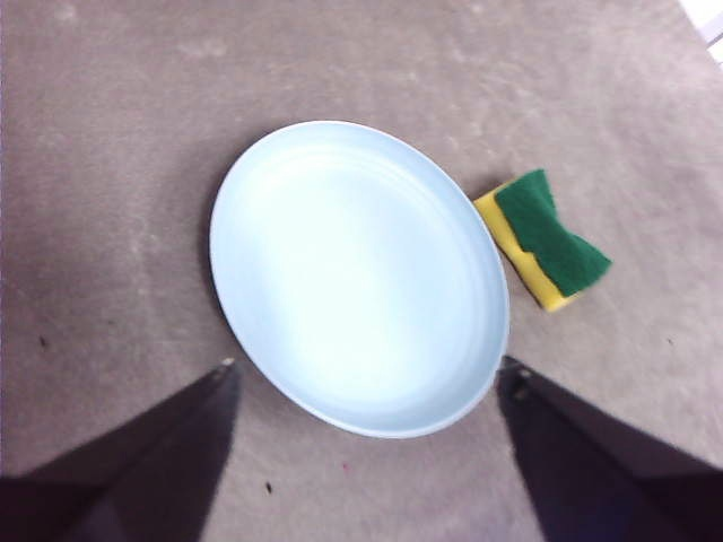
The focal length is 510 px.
Prompt: Forward gap along the approach axis between gripper tips and the plate at (356,274)?
Response: 191 millimetres

Prompt: Work out how far left or right the plate at (356,274) is from the claw.
Response: 9 millimetres left

